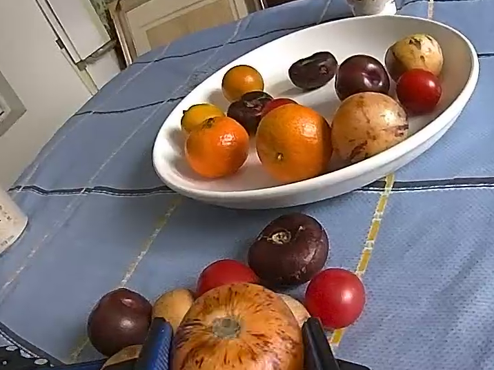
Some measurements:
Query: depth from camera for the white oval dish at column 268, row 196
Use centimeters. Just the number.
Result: 22.2
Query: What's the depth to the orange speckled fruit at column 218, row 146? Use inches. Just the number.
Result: 11.2
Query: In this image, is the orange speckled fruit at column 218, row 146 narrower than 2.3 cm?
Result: nope
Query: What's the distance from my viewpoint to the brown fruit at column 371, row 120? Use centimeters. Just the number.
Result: 21.0
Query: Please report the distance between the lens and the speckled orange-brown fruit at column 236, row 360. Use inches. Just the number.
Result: 4.2
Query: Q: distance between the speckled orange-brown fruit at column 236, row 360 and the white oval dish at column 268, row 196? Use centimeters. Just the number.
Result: 12.7
